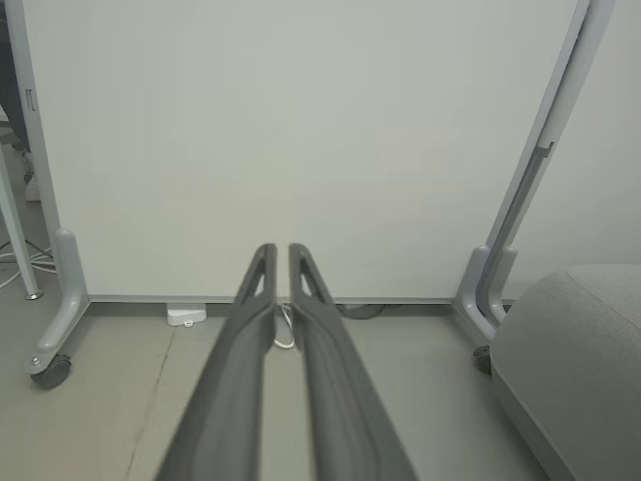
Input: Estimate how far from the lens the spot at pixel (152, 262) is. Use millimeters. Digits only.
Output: 690
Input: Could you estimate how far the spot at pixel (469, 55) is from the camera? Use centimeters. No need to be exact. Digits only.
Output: 61
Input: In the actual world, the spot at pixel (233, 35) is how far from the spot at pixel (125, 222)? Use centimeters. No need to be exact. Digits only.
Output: 42
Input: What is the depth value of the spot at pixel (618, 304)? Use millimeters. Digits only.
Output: 482
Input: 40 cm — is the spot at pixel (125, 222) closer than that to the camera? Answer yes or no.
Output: No.
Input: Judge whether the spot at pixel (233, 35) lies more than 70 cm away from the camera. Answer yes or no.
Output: No.
